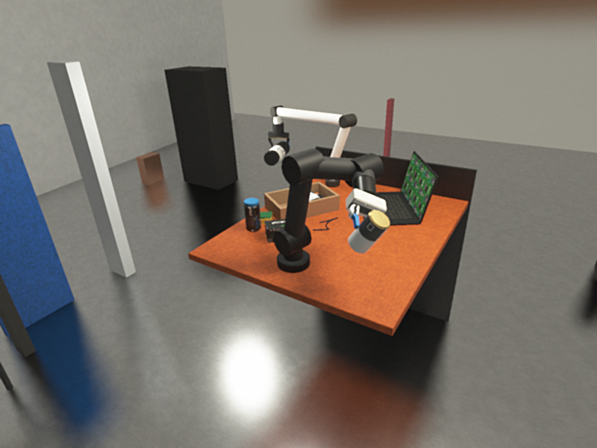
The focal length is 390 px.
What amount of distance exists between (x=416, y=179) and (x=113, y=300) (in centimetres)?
198.2

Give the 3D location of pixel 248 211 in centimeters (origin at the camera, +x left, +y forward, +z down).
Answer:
(20.7, 163.5, -5.1)

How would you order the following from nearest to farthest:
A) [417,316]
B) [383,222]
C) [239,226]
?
[383,222] → [239,226] → [417,316]

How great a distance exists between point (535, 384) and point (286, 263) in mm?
1372

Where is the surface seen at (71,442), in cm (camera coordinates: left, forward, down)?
(95.7, 165.2, 91.9)

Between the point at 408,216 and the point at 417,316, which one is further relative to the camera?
the point at 417,316

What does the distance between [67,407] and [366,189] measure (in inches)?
67.03

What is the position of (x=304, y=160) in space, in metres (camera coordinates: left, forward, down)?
(-0.017, 1.172, -0.191)

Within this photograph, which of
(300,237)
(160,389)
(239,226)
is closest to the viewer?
(300,237)

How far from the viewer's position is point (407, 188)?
1.906 metres

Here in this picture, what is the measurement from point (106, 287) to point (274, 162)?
142.0 cm

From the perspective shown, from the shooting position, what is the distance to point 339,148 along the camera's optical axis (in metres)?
1.979

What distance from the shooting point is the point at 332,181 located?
2090 mm

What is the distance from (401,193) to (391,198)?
0.080 metres

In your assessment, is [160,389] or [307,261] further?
[160,389]

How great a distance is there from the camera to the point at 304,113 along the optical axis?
212.4cm

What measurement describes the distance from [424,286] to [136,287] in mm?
1840

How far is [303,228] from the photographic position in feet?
4.432

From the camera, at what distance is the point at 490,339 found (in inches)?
82.47

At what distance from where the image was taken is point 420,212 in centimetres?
169.8

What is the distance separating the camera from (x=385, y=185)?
2091mm

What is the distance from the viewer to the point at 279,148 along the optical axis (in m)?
2.412

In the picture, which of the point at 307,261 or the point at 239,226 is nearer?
the point at 307,261
